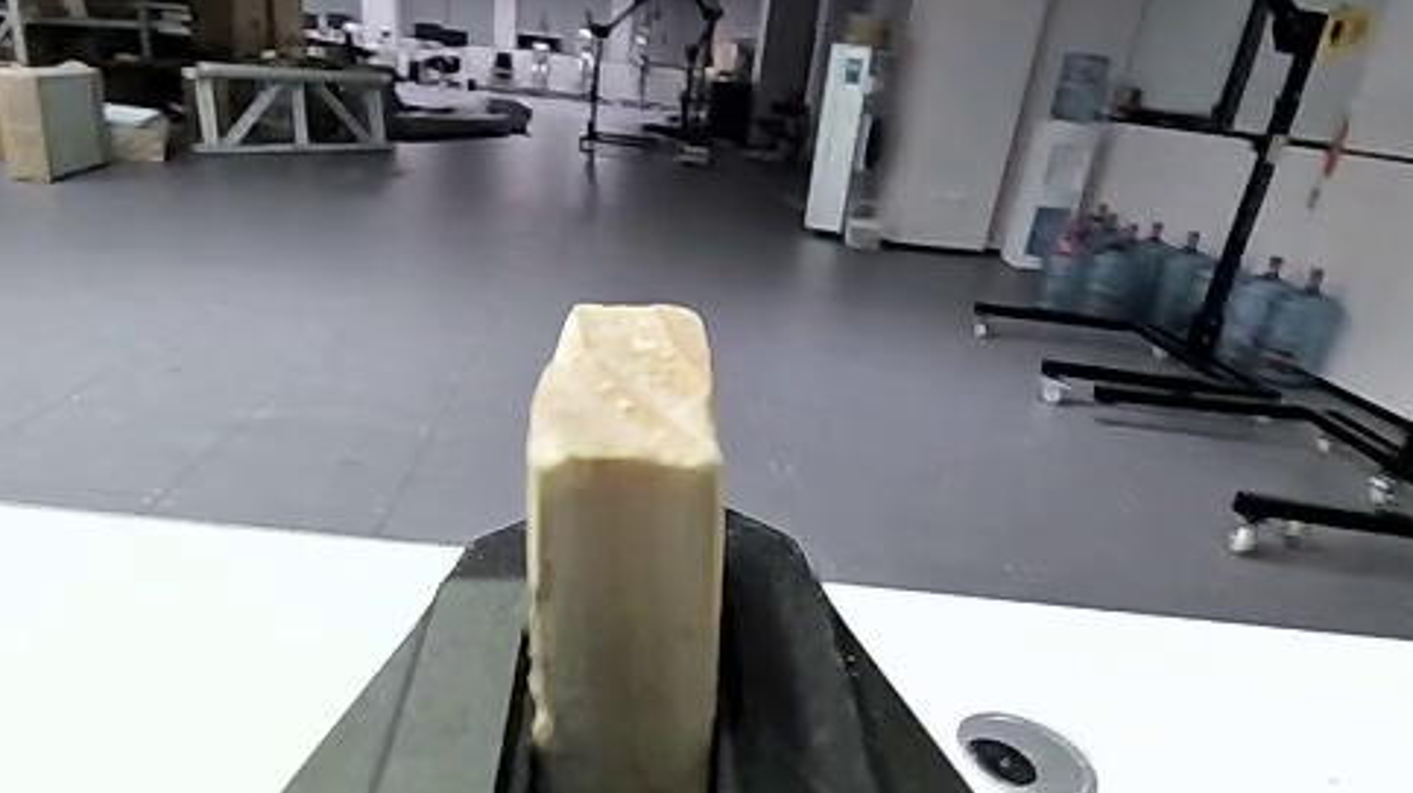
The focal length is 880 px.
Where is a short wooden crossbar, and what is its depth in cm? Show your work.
Location: (621, 572)
Edges: (530, 700), (715, 700)
Size in pixels = 715 − 530 = 185 px
Real size ≈ 1.3 cm
Distance from the camera = focal length × real size ÷ size in pixels = 880 × 1.3 ÷ 185 = 6.2 cm
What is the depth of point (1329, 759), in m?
0.417
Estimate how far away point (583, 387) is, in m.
0.068
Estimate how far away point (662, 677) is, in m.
0.063
